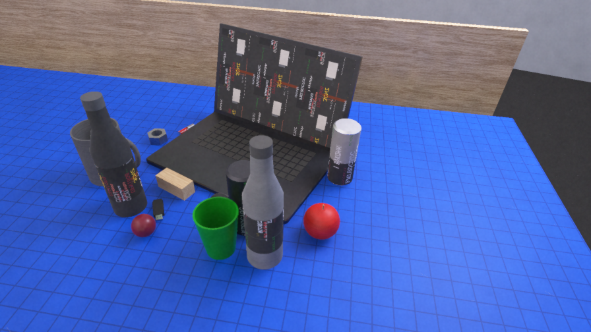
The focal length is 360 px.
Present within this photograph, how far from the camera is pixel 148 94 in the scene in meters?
1.021

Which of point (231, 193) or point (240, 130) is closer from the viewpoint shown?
point (231, 193)

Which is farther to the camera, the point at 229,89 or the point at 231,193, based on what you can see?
the point at 229,89

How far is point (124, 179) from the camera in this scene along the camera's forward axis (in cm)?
61.6

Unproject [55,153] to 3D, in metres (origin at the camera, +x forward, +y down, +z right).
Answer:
(0.802, -0.027, -0.528)

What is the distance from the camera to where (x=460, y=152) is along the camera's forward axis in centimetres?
85.3

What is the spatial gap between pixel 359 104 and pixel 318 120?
25.3 cm

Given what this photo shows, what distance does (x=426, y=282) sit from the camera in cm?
57.9

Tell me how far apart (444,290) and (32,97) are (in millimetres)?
1105

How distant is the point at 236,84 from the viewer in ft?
2.886

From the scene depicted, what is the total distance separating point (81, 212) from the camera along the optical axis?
0.671m

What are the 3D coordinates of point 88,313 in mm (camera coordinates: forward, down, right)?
(521, 212, -296)

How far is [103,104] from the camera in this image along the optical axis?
0.550 m

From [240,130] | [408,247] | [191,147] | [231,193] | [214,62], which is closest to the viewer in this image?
[231,193]

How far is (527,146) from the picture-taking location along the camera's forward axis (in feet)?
2.890

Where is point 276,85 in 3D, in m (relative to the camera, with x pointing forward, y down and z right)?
(0.829, -0.184, -0.043)

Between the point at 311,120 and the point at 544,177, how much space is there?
52.3 cm

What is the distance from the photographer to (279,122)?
856 millimetres

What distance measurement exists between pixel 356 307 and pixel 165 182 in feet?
1.371

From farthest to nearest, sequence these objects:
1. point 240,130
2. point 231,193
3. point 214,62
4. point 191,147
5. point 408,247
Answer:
point 214,62 → point 240,130 → point 191,147 → point 408,247 → point 231,193

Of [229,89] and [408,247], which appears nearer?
[408,247]

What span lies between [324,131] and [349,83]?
0.121 m

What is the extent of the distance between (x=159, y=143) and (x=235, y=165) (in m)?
0.339
